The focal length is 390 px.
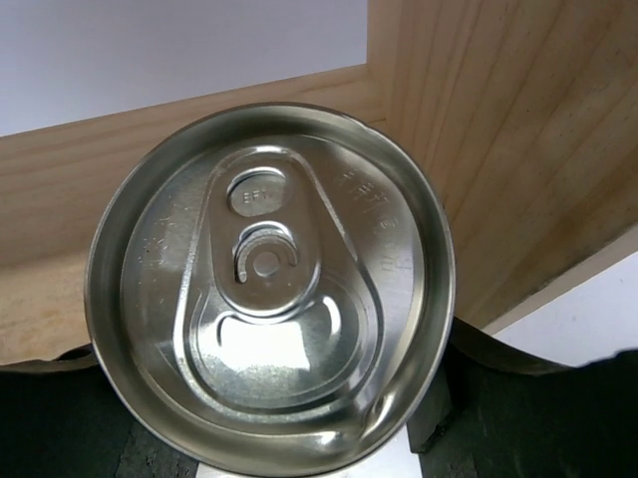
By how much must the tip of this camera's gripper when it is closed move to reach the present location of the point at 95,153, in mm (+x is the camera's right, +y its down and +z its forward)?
(-146, -73, 103)

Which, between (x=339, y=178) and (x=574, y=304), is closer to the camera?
(x=339, y=178)

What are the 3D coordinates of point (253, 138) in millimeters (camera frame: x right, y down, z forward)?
(-18, -24, 94)

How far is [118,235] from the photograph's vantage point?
88 millimetres

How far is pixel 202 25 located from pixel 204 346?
38.0cm

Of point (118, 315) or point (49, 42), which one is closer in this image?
point (118, 315)

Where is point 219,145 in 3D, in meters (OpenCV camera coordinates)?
(-0.026, -0.022, 0.094)

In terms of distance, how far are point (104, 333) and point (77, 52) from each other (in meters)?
0.400

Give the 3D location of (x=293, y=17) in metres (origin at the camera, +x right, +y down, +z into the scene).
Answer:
(-0.033, -0.214, 0.380)

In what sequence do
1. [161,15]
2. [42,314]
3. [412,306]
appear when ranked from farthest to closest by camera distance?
[161,15] → [42,314] → [412,306]

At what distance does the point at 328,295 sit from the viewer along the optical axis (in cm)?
8.1

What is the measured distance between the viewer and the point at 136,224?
91mm

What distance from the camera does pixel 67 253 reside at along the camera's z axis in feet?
0.735

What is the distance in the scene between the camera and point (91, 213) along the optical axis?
23.4 centimetres

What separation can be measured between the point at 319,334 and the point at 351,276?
1.4 centimetres

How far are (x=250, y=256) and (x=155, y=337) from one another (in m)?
0.026

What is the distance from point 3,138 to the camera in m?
0.264

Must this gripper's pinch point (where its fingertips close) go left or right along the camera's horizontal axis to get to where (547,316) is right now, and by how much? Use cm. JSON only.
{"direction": "right", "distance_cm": 23.1}

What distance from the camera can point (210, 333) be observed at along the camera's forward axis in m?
0.079

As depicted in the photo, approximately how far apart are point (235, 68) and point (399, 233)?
0.388 metres

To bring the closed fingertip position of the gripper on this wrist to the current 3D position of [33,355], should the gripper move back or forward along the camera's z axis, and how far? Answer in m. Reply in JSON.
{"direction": "forward", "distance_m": 0.052}

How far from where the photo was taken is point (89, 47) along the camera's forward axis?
14.53 inches

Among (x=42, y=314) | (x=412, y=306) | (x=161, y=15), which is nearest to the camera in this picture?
(x=412, y=306)

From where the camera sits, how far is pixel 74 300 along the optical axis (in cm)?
21.2

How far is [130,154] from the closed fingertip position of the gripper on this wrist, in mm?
174

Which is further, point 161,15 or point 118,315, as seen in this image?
point 161,15
